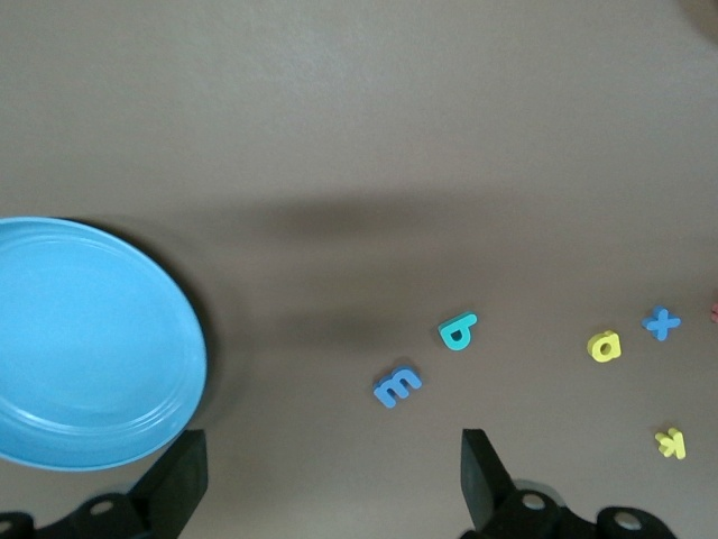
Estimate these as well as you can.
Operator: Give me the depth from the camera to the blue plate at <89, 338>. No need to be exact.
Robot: Around 32 centimetres.
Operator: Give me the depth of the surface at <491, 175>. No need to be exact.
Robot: Around 32 centimetres.
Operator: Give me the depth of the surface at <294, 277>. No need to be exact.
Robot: Around 33 centimetres.
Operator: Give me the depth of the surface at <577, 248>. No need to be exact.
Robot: Around 34 centimetres.
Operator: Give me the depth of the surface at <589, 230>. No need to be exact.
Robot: Around 34 centimetres.
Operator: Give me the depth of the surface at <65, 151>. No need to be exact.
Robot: Around 29 centimetres.
